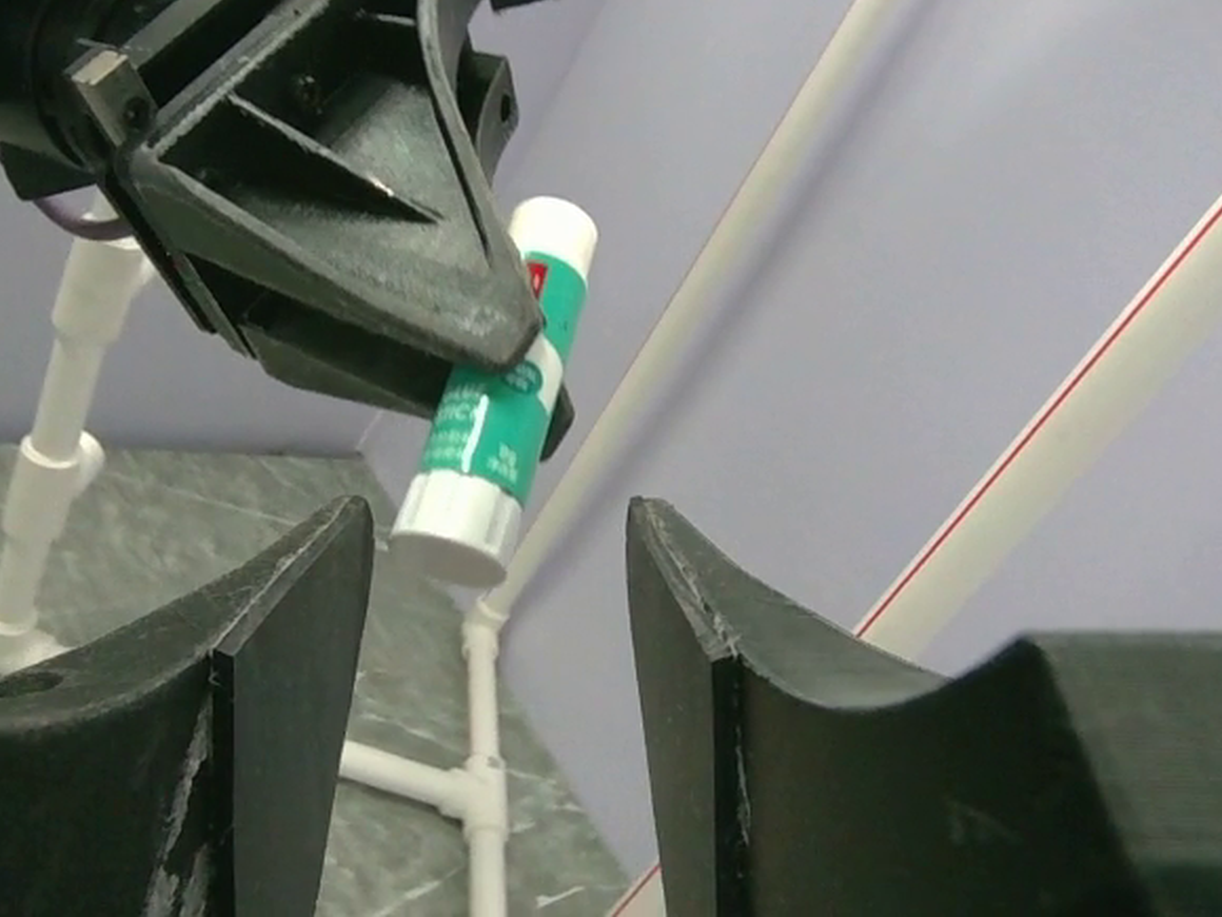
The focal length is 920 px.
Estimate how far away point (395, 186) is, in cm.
17.8
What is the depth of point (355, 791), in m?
0.67
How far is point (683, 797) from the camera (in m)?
0.09
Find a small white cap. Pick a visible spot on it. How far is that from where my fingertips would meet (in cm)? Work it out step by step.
Where the fingertips would meet: pixel (499, 522), depth ≈ 14.9 cm
Small white cap: pixel (454, 538), depth ≈ 14.1 cm
Ahead = object depth - fingertip depth = 14.1 - 14.9 = -0.8 cm
Right of the fingertips ≈ -0.7 cm
Down from the fingertips ≈ 0.2 cm
Straight-line distance = √(ahead² + right² + down²) = √((-0.8)² + (-0.7)² + 0.2²) = 1.1 cm
